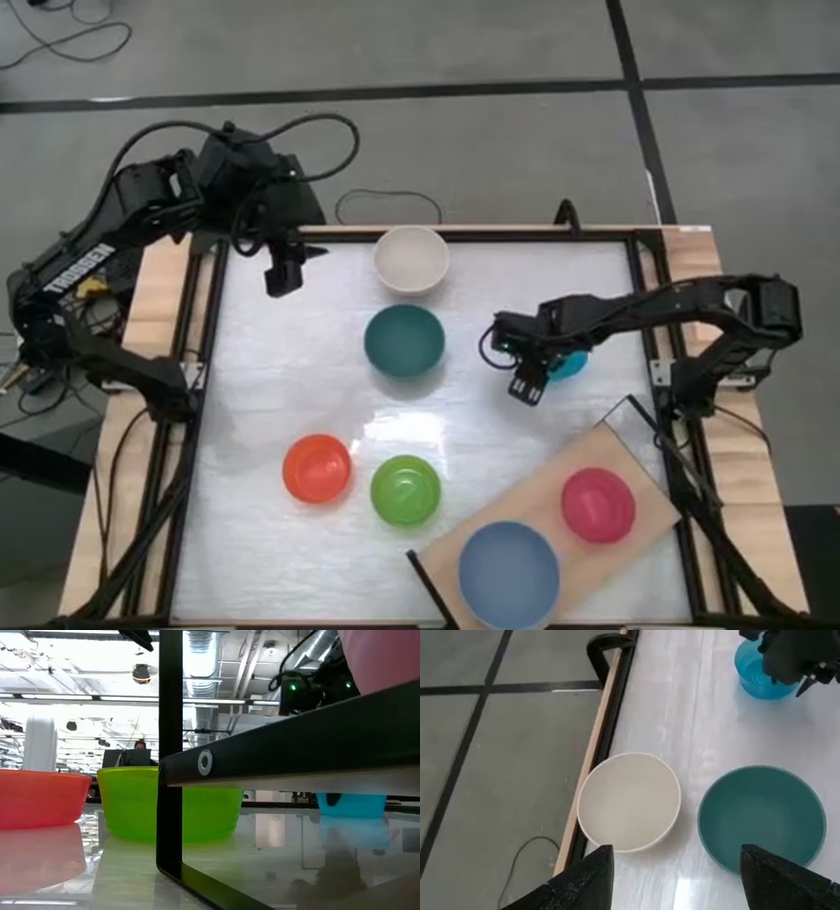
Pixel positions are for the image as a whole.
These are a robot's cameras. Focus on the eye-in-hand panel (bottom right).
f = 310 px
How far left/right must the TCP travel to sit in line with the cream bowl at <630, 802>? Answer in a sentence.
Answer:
That's 1.6 in to the left.
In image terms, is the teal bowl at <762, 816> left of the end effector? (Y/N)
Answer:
N.
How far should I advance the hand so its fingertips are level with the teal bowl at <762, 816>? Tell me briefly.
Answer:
12.6 in in the pointing direction.
